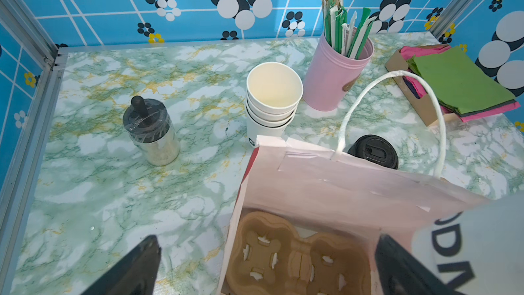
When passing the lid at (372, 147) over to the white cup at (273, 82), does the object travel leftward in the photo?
yes

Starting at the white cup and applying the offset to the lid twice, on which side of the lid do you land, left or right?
right

